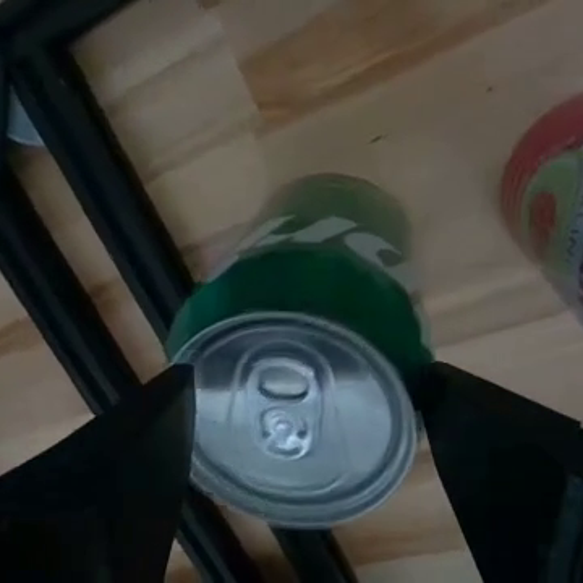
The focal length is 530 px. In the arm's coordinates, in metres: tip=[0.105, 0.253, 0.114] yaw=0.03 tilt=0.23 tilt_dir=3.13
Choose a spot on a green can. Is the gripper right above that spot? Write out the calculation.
Green can: pixel (300, 389)
Where the gripper would land: (304, 388)
Offset right in the image ≈ -0.001 m
Offset up in the image ≈ 0.000 m
Image right, in the arm's axes = (cos(yaw), sin(yaw)) = (cos(0.03), sin(0.03)) = (1.000, 0.030)
Image up, in the arm's axes = (-sin(yaw), cos(yaw)) = (-0.030, 1.000)
Move = offset right × image right + offset up × image up = -0.001 × (1.000, 0.030) + 0.000 × (-0.030, 1.000) = (-0.001, 0.000) m
Target = tip + move = (0.105, 0.253) + (-0.001, 0.000) = (0.104, 0.253) m
Distance to move = √((-0.001)² + 0.000²) = 0.001 m
Lined up (within 0.02 m)? 0.001 < 0.02, so yes
